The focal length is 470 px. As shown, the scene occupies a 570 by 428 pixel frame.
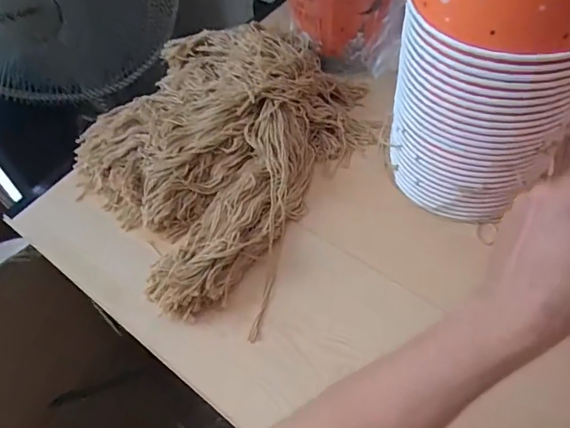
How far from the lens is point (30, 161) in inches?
46.73

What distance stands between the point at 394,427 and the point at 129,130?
454 millimetres

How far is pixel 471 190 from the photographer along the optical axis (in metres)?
0.47

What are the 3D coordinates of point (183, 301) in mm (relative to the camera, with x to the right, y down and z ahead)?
(-97, 84, 450)

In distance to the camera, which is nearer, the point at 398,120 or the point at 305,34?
the point at 398,120

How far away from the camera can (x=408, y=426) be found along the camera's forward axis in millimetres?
268

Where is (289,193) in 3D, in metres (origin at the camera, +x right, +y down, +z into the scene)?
(0.005, -0.023, 0.528)

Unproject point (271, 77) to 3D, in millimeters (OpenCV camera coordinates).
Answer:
(-16, -159, 549)

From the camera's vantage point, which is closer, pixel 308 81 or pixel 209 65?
pixel 308 81

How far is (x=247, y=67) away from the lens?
21.86 inches

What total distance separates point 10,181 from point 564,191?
47.20 inches

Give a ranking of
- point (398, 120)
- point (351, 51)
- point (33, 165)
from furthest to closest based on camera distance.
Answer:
point (33, 165)
point (351, 51)
point (398, 120)

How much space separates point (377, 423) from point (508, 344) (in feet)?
0.29

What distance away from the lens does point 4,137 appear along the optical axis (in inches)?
43.46

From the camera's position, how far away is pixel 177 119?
0.56 meters

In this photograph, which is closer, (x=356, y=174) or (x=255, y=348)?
(x=255, y=348)

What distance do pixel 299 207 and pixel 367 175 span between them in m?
0.09

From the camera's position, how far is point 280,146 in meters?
0.52

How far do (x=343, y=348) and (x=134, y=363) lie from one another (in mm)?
504

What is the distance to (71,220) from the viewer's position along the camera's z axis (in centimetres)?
57.7

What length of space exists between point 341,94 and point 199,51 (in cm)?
20.3

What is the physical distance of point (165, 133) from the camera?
555 millimetres

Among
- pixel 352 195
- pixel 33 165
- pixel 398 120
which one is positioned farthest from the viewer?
pixel 33 165
